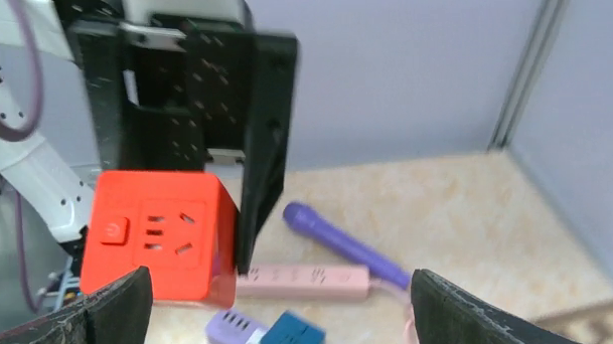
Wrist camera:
Prompt: If a function returns true when its first argument is farther from the camera, does `check(the orange plug adapter near (163, 212), the blue socket cube near (294, 338))` return true?
Response: No

Prompt: If every pixel's x is replaced by the image width minus x, which side of the blue socket cube near (294, 338) does the orange plug adapter near (163, 212) land on, right or left?
Response: Right

Prompt: From the camera's view, if a tape measure were pulled out from the gripper to reach the orange plug adapter near (163, 212), which way would it extend, right or left?
Response: Left

Prompt: Which wording, closer to or farther from, turns 'the blue socket cube near (294, 338) is ___ the lens than the orange plug adapter near (163, 212)' into an incorrect statement?
Response: Closer to

Prompt: Suppose the image is a map with north at the top. Is the orange plug adapter near (163, 212) north of the blue socket cube near (294, 338)?
Response: Yes

Prompt: Ranked by vertical place in the image, with rank 1 nearest the top edge, which of the orange plug adapter near (163, 212) or the blue socket cube near (294, 338) has the higher-numbered rank?
Response: The blue socket cube

